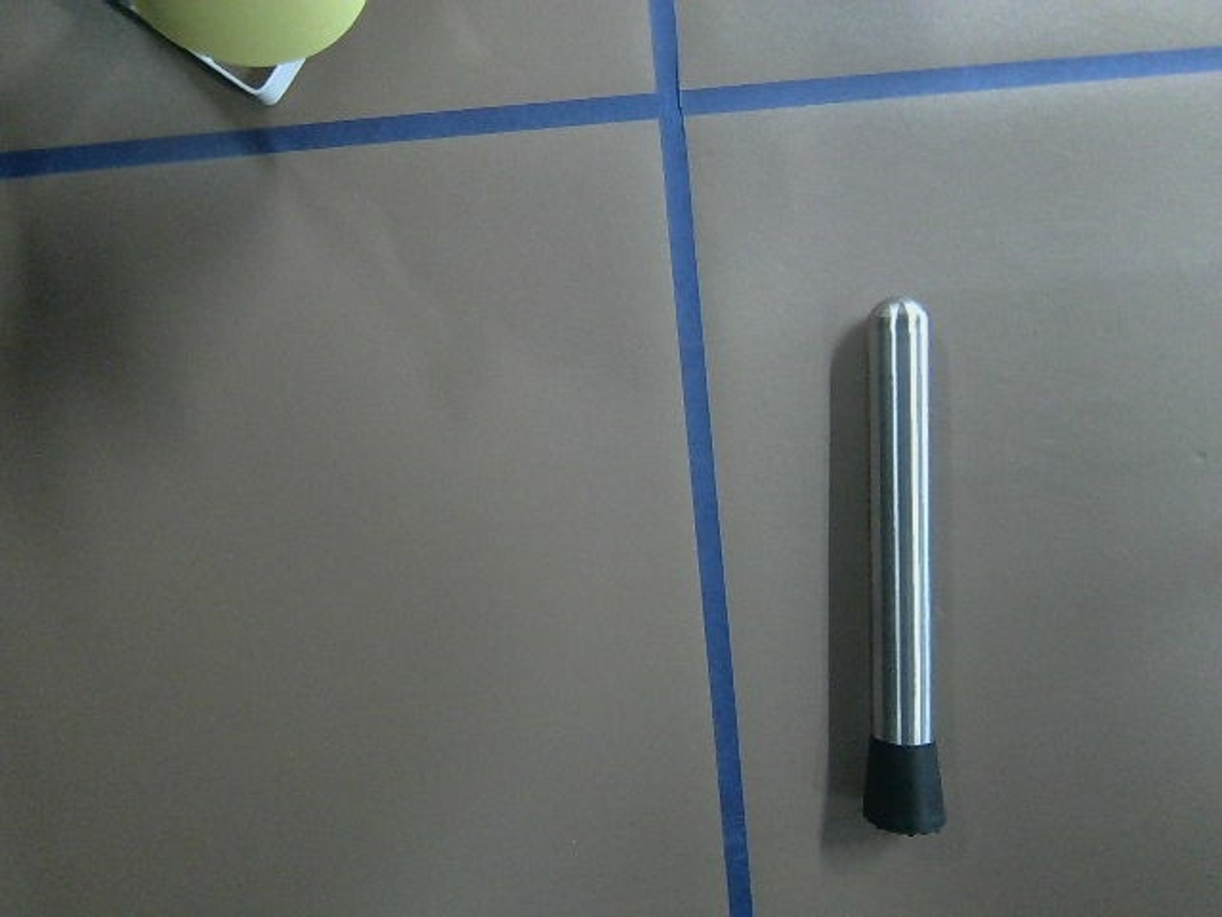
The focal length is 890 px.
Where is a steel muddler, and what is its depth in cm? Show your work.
Location: (898, 575)
Edge pixels: (905, 298), (905, 833)
Apparent span = 833 − 298 = 535 px
Real span ≈ 20.8 cm
Depth = focal length × real span / apparent span = 890 × 20.8 / 535 = 34.6 cm
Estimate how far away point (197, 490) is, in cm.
34.9
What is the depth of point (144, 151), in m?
0.34
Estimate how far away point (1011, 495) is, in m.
0.36
